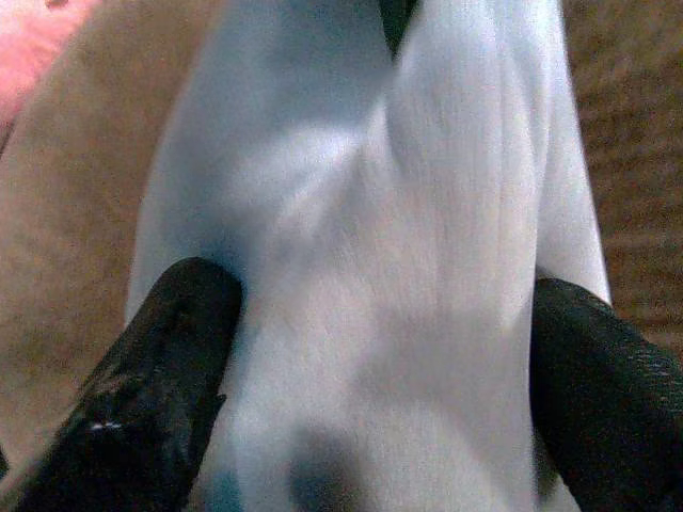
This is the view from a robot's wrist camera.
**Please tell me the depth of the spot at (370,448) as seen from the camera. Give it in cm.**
Looks like 6.5 centimeters.

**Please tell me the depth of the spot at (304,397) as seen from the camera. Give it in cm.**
Looks like 6.8 centimeters.

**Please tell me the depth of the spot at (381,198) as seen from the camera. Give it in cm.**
Looks like 6.7 centimeters.

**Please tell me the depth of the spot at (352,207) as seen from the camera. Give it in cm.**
Looks like 7.0 centimeters.

